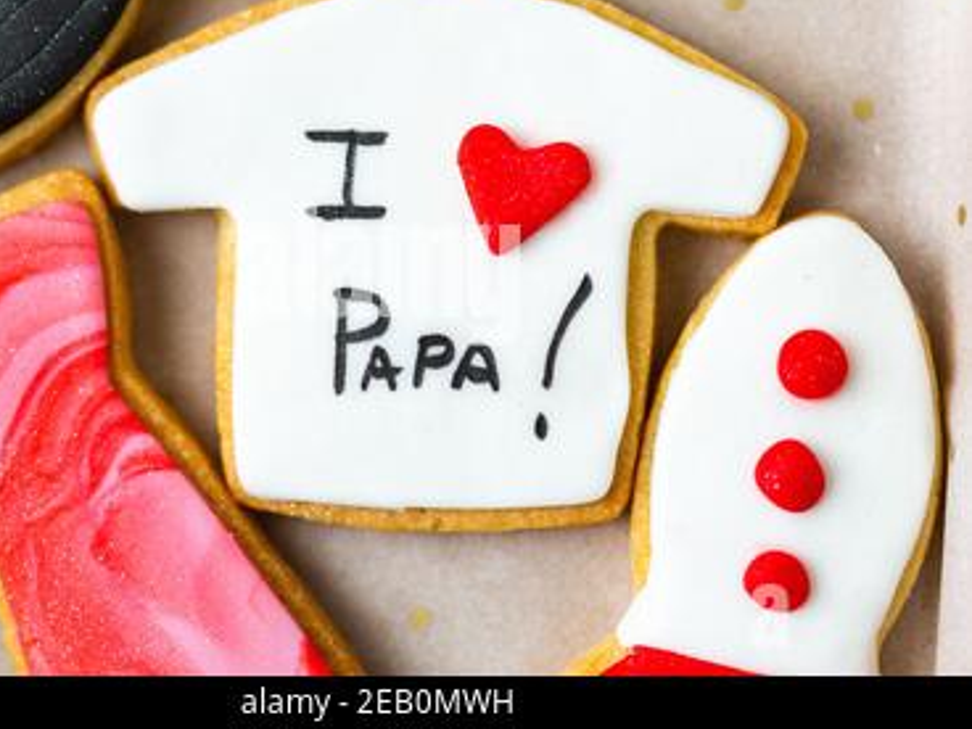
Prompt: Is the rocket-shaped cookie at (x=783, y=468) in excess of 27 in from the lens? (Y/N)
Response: N

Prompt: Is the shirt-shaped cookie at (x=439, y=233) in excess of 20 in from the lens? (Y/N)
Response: N

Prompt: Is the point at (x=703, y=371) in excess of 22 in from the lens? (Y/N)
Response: N

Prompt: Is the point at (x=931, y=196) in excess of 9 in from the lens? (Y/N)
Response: Y

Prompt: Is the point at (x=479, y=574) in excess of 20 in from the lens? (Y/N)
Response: N

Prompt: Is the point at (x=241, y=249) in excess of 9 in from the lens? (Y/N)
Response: Y

